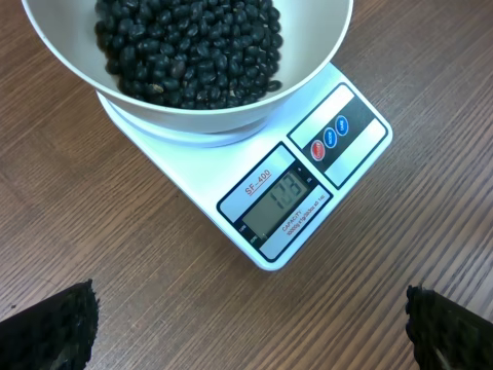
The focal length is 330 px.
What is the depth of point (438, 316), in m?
0.08
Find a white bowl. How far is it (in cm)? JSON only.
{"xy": [314, 20], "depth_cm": 21.4}
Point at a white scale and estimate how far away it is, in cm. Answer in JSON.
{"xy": [266, 175], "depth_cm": 23.6}
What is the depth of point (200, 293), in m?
0.23
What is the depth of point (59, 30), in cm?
17.2
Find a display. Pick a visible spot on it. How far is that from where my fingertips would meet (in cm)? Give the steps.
Where the fingertips would meet: at (256, 303), depth ~ 9.5 cm
Display: at (275, 205), depth ~ 23.4 cm
Ahead = object depth - fingertip depth = 23.4 - 9.5 = 13.9 cm
Right of the fingertips ~ 1.2 cm
Down from the fingertips ~ -2.0 cm
Distance = sqrt(ahead**2 + right**2 + down**2) = sqrt(13.9**2 + 1.2**2 + (-2.0)**2) = 14.1 cm
